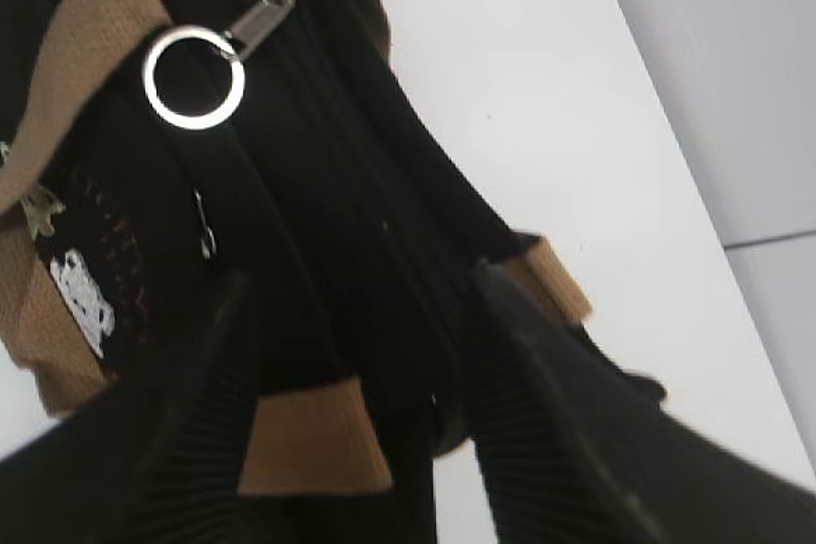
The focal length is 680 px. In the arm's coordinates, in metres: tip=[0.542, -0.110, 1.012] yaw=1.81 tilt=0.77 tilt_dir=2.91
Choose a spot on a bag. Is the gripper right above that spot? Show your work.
Bag: pixel (274, 306)
Going straight down, the gripper lands at: (266, 335)
Error right in the image ≈ 0.003 m
Error up in the image ≈ 0.008 m
Image right, in the arm's axes = (cos(yaw), sin(yaw)) = (cos(1.81), sin(1.81)) = (-0.237, 0.972)
Image up, in the arm's axes = (-sin(yaw), cos(yaw)) = (-0.972, -0.237)
Move = error right × image right + error up × image up = 0.003 × (-0.237, 0.972) + 0.008 × (-0.972, -0.237) = (-0.008, 0.001) m
New position = tip + move = (0.542, -0.110) + (-0.008, 0.001) = (0.534, -0.109) m
Length of the move = √((-0.008)² + 0.001²) = 0.008 m
Lined up (within 0.02 m)? 0.008 < 0.02, so yes
